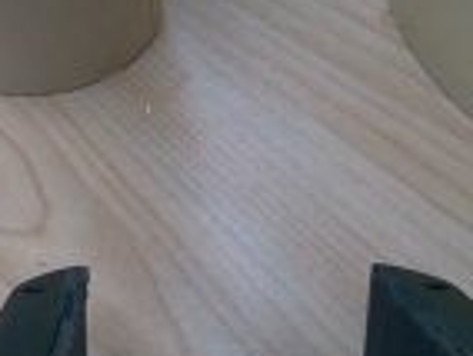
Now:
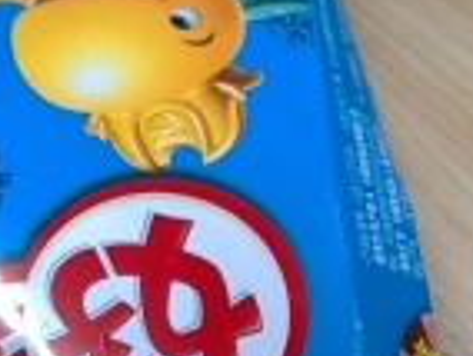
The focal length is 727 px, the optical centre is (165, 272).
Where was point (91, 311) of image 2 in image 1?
out of view
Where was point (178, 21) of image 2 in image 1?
out of view
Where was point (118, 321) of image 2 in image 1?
out of view
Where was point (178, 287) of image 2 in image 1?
out of view
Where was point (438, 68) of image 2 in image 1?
out of view
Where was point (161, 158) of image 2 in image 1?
out of view
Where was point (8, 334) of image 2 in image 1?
out of view
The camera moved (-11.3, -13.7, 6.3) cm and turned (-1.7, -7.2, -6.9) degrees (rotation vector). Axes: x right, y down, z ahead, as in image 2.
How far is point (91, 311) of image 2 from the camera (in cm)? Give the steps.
Match in image 1: out of view, so can't triangulate
Depth by eye ≈ 10.2 cm
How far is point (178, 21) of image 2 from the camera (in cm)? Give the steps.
Match in image 1: out of view, so can't triangulate
Depth by eye ≈ 12.7 cm
